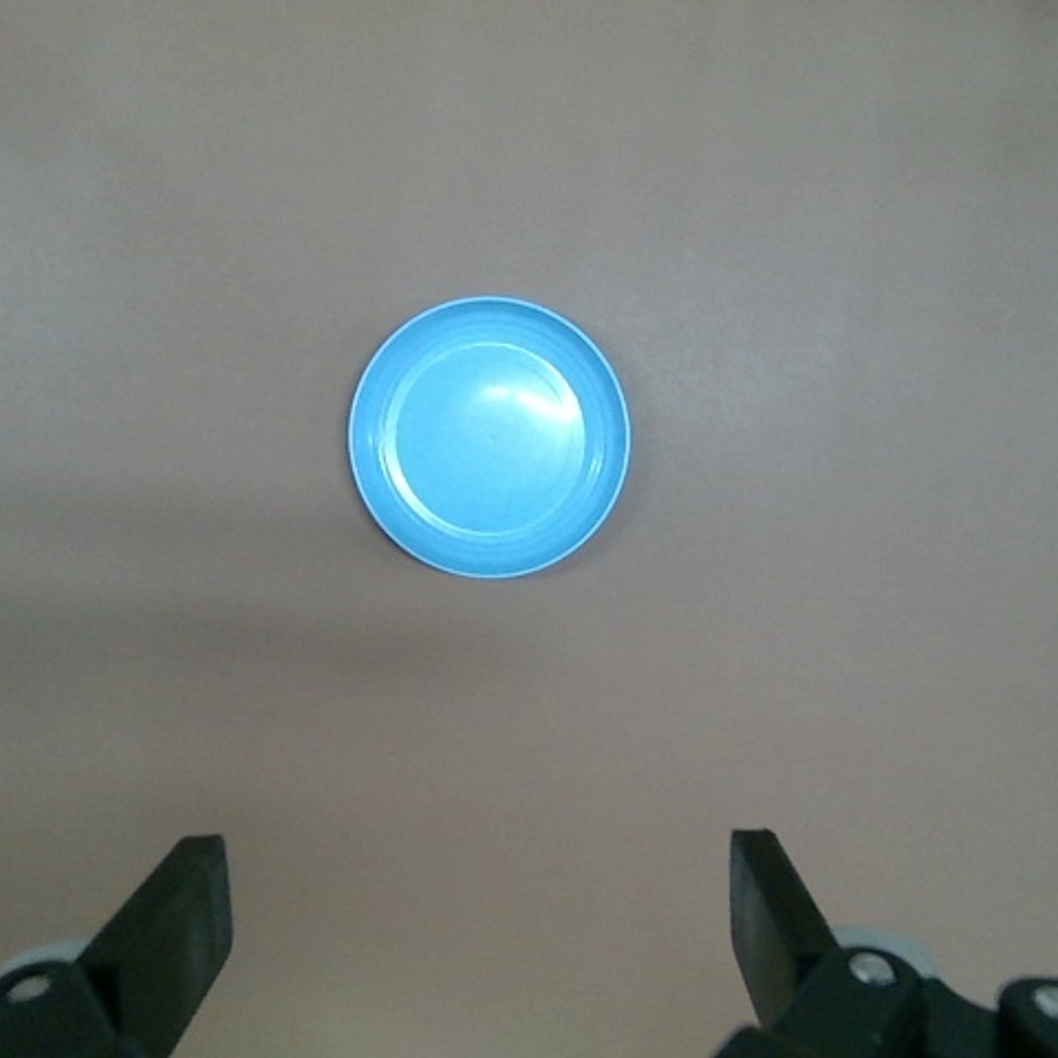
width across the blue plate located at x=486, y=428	197 millimetres
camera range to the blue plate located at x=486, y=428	614 millimetres
